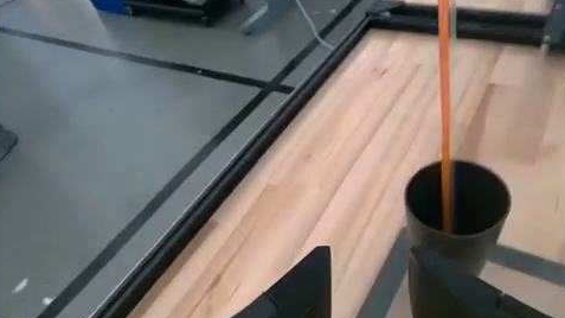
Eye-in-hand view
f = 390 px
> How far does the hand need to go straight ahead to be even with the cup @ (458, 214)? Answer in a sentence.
Only counting the approach direction, the cup @ (458, 214) is forward of the fingertip plane by 210 millimetres.
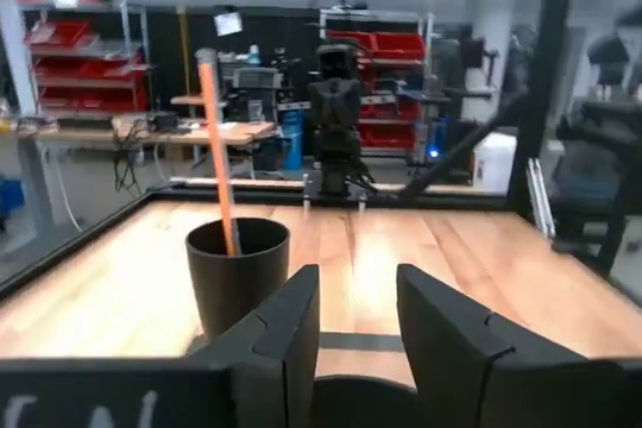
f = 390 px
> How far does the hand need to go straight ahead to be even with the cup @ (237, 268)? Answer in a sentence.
Only counting the approach direction, the cup @ (237, 268) is forward of the fingertip plane by 134 millimetres.
